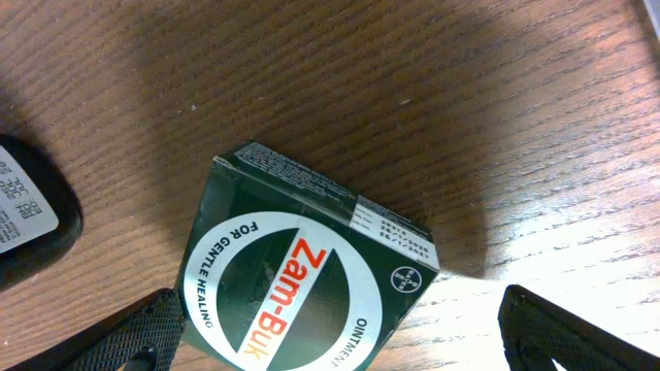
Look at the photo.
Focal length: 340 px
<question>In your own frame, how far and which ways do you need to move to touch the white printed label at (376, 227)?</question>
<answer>1.2 cm right, 2.4 cm up, 0.3 cm forward.</answer>
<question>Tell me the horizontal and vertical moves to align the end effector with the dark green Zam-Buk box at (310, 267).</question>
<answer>0.5 cm left, 1.6 cm up.</answer>
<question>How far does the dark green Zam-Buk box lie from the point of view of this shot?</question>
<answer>Approximately 8.5 cm.</answer>
